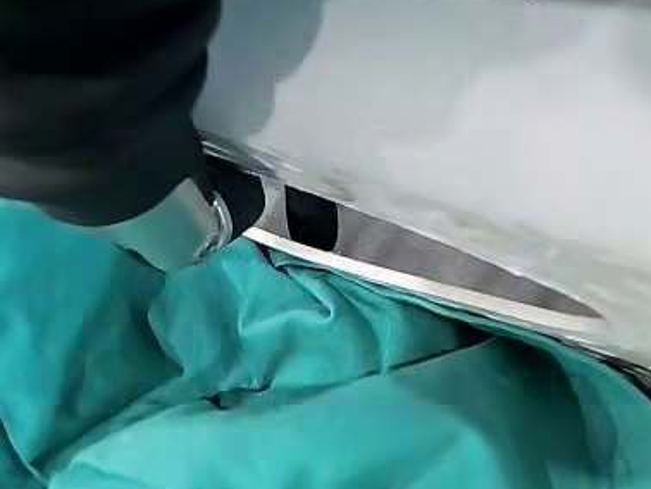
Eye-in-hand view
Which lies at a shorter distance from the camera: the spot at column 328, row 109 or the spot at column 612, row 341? The spot at column 328, row 109
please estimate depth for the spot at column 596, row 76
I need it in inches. 2.3 inches
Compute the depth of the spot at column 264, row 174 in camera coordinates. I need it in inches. 3.9 inches
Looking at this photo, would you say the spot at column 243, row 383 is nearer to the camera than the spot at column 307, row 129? Nope
